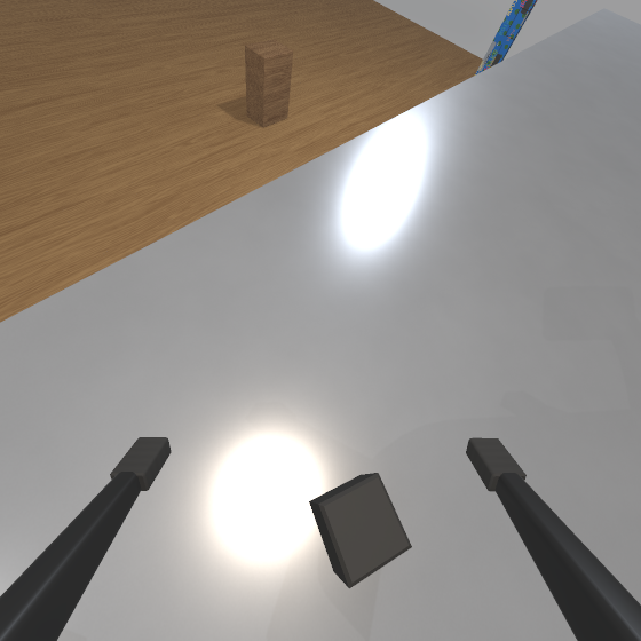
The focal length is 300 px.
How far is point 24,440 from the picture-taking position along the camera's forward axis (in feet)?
0.40

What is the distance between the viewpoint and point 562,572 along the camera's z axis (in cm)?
6.2

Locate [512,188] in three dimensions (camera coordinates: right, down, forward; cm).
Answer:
(18.5, -12.7, 28.6)

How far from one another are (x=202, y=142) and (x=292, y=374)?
2.00 meters

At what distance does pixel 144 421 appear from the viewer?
0.433 ft

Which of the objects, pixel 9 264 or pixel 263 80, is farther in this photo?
pixel 263 80

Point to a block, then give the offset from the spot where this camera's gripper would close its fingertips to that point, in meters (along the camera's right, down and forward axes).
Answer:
[359,528], offset (0.015, 0.032, 0.006)

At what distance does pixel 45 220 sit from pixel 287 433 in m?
1.69

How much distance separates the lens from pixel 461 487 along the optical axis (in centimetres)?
14.3

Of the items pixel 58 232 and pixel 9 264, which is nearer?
pixel 9 264

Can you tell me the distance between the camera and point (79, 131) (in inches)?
62.02

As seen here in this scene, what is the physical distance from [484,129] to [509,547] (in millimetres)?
391

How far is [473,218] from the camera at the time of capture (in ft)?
0.82

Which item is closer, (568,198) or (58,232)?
(568,198)

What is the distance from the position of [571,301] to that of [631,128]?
1.371 feet

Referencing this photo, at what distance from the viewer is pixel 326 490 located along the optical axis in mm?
132

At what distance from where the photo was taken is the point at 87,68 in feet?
6.12

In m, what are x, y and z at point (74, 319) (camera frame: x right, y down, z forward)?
(-0.123, 0.000, 0.148)
